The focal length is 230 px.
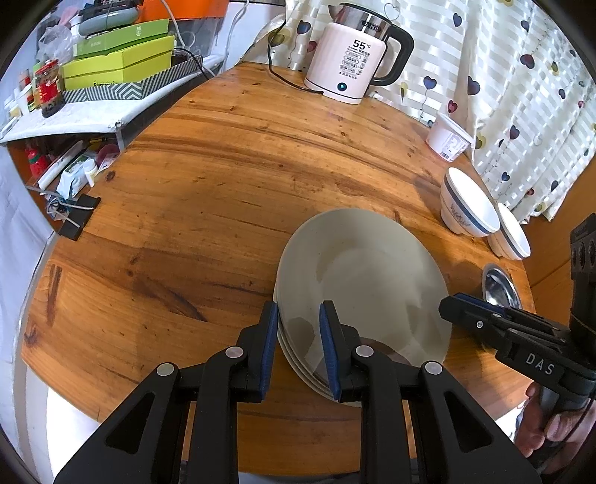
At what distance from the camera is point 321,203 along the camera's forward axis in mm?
227

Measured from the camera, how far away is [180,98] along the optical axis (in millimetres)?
280

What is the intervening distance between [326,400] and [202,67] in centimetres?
67.6

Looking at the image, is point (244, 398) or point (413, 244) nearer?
point (244, 398)

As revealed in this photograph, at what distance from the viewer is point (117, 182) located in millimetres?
175

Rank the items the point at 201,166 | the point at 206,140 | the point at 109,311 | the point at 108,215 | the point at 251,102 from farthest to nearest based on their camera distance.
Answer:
the point at 251,102
the point at 206,140
the point at 201,166
the point at 108,215
the point at 109,311

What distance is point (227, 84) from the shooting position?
34.2 cm

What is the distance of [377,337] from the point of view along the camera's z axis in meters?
0.145

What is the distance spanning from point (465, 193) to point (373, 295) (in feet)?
0.847

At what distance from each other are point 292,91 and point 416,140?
30.1 cm

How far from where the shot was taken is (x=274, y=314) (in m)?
0.109

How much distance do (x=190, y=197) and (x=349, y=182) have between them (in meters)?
0.176

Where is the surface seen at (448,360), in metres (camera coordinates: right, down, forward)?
(0.152, 0.111, 0.171)

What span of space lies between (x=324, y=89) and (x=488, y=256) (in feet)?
1.524

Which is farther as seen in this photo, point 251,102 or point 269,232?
point 251,102

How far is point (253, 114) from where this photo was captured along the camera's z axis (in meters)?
0.293

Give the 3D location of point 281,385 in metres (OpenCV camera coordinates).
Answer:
(-0.010, 0.090, 0.133)

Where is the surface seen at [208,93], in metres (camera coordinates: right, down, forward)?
(-0.152, -0.270, 0.306)

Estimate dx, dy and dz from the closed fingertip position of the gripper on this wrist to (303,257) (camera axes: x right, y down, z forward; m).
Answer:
(0.005, -0.030, 0.016)

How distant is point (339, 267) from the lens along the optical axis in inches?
6.38

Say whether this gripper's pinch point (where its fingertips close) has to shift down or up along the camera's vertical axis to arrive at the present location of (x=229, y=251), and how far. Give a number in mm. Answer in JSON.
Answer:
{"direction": "up", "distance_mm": 34}

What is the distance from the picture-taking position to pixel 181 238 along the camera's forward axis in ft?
0.550

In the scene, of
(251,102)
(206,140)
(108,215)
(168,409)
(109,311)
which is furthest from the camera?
(251,102)

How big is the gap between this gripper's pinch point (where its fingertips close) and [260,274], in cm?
5.1

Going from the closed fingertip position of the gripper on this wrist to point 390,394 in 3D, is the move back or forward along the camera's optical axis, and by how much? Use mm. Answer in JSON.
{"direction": "back", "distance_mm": 76}

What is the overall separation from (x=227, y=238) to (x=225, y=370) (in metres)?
0.127

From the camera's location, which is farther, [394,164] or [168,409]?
[394,164]
